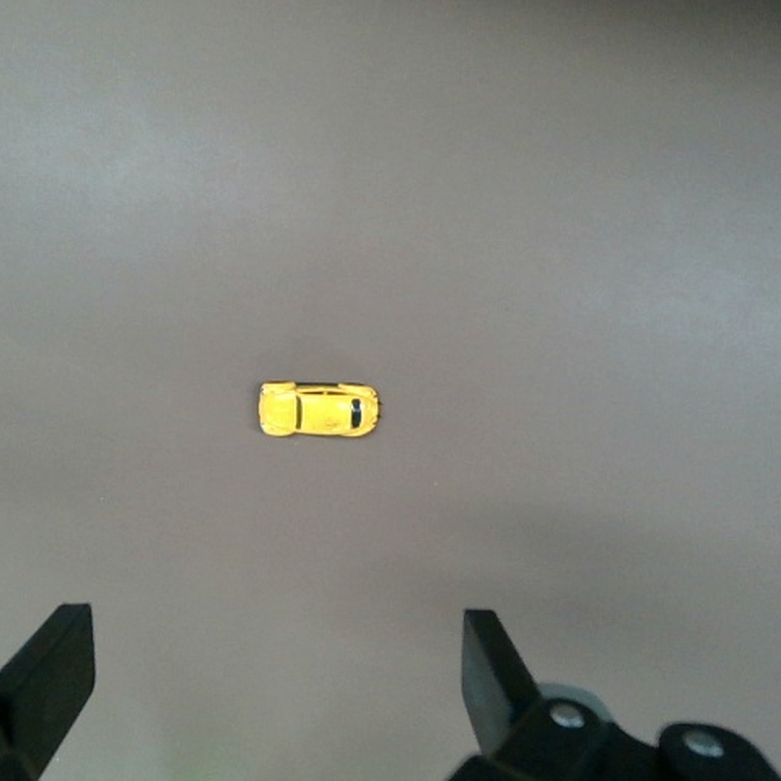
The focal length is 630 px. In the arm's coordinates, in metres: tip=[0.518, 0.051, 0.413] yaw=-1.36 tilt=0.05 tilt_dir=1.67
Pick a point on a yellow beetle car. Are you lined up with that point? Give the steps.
Yellow beetle car: pixel (311, 407)
Spot straight below the gripper: (328, 413)
Gap right in the picture ≈ -0.014 m
Gap up in the picture ≈ 0.005 m
Picture right, in the arm's axes = (cos(yaw), sin(yaw)) = (cos(-1.36), sin(-1.36)) = (0.209, -0.978)
Picture up, in the arm's axes = (-sin(yaw), cos(yaw)) = (0.978, 0.209)
Move = gap right · picture right + gap up · picture up = -0.014 · (0.209, -0.978) + 0.005 · (0.978, 0.209) = (0.002, 0.015) m
Target = tip + move = (0.518, 0.051) + (0.002, 0.015) = (0.520, 0.066) m
Length of the move = √(0.002² + 0.015²) = 0.015 m
Lined up (within 0.02 m)? 0.015 < 0.02, so yes
